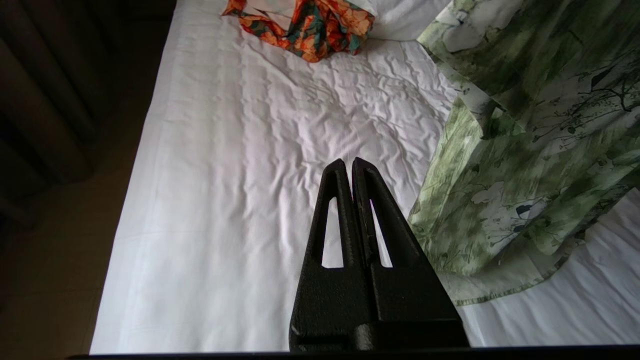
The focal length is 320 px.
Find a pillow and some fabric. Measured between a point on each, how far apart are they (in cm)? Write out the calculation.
Pillow: pixel (405, 16), depth ≈ 96.7 cm
Fabric: pixel (330, 26), depth ≈ 89.8 cm
Difference across the image ≈ 24.1 cm
Depth difference = 96.7 - 89.8 = 6.9 cm
Total distance = √(difference across the image² + depth difference²) = √(24.1² + 6.9²) = 25.1 cm
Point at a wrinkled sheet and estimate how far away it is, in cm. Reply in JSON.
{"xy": [258, 114], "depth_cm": 77.4}
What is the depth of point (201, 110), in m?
0.756
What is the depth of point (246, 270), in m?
0.550
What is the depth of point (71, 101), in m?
1.210
